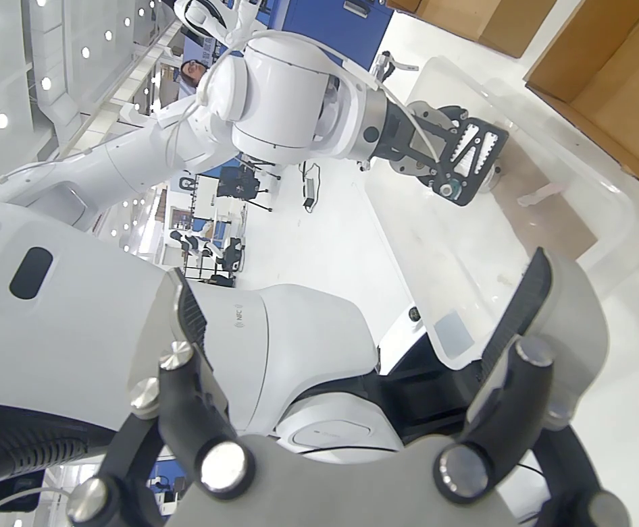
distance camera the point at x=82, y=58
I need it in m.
4.505 meters.

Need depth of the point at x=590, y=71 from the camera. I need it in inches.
10.4 inches.

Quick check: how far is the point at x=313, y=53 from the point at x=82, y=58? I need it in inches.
240.9 inches.

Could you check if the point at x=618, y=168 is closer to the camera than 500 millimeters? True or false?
True.

